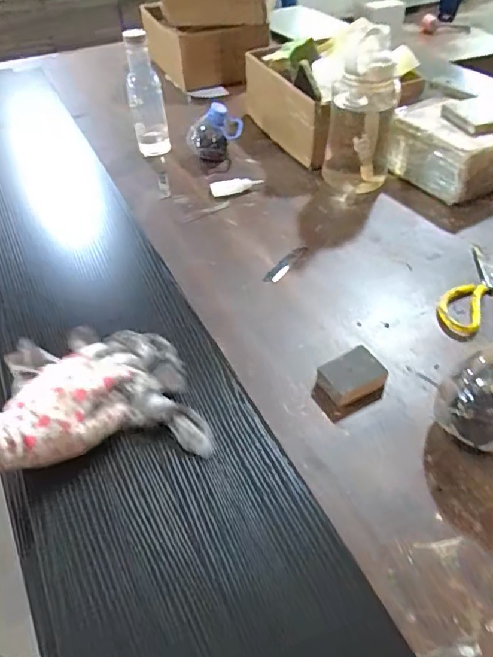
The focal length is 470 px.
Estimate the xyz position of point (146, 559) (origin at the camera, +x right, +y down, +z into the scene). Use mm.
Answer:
(-100, 232, 466)

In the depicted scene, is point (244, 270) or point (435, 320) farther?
point (244, 270)

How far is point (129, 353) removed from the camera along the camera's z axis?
0.538 metres

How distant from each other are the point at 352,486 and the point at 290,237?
0.419 meters

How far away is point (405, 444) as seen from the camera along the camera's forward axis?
501 mm

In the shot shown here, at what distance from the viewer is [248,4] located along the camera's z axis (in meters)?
1.073

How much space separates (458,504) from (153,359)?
0.349m

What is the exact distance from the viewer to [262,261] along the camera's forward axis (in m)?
0.724

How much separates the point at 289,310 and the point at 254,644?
0.394m

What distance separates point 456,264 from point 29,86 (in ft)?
3.857

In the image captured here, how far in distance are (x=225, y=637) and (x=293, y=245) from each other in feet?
1.755

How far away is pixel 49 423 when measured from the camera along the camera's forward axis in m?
0.441

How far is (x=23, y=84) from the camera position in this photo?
4.226 ft

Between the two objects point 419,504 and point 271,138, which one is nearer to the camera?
point 419,504

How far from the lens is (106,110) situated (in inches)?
45.47

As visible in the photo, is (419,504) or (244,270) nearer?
(419,504)

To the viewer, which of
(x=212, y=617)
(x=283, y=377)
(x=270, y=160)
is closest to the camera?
(x=212, y=617)

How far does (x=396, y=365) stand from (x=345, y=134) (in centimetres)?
44.9

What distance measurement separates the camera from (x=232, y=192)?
0.863 meters

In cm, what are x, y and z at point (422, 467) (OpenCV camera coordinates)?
(18.4, 14.6, 48.4)

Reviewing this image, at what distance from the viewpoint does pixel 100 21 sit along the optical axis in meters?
1.826

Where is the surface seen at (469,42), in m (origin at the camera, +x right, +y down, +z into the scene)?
(1.073, -1.361, 2.333)

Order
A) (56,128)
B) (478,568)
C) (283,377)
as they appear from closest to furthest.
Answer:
(478,568), (283,377), (56,128)
